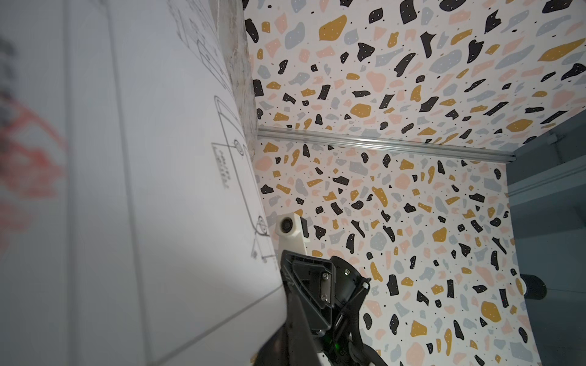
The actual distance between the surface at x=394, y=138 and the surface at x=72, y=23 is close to 83 centimeters.
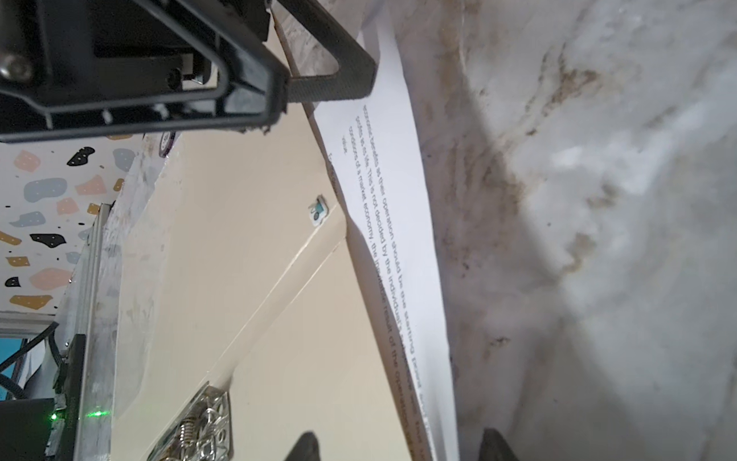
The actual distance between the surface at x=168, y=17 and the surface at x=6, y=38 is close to 4 centimeters.
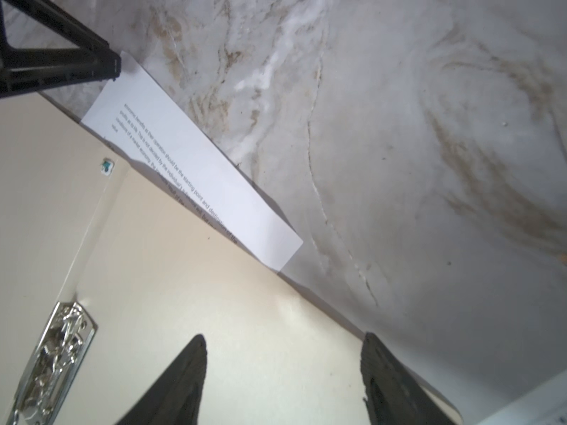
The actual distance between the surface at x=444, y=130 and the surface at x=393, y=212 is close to 4 centimeters.
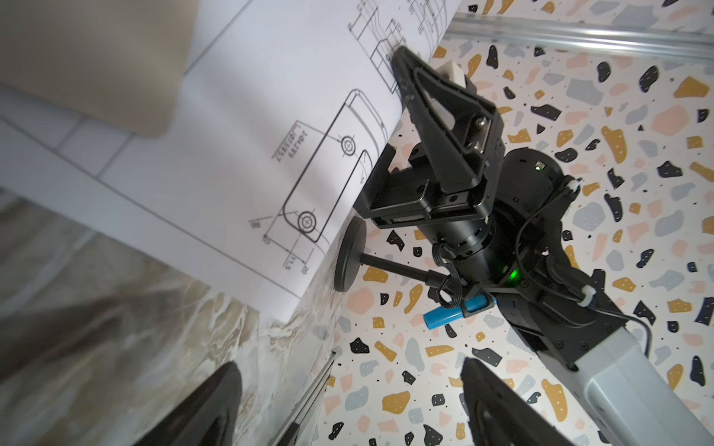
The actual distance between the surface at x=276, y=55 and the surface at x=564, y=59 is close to 71 centimeters.
